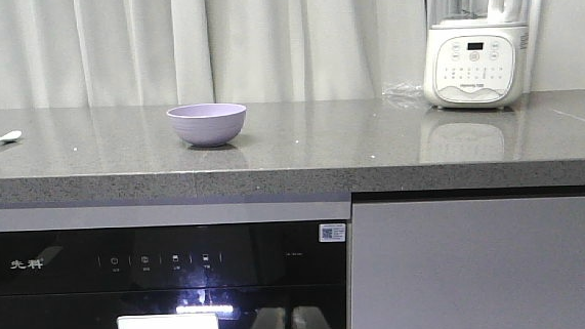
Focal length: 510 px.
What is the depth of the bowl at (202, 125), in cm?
81.6
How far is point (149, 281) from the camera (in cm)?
81.1
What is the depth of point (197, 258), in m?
0.797
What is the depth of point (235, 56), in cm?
130.2
